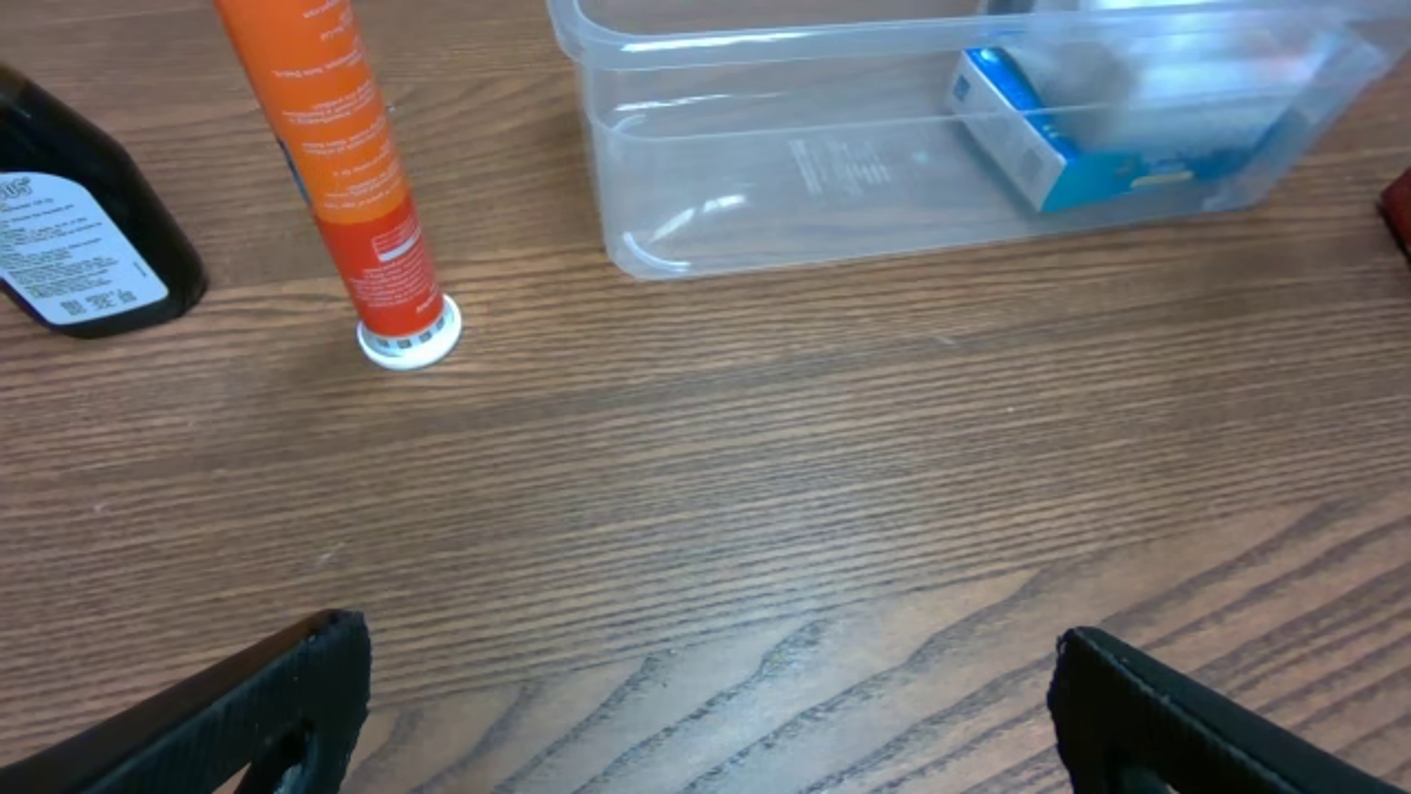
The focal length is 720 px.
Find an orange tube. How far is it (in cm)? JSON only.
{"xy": [296, 36], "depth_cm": 15.5}
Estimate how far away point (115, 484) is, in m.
0.213
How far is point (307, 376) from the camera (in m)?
0.239
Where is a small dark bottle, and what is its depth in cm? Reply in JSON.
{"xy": [100, 263], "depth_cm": 22.3}
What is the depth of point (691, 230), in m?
0.252
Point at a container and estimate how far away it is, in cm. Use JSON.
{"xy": [821, 131], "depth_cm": 22.5}
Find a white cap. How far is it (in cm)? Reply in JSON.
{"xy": [413, 351], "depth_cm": 23.8}
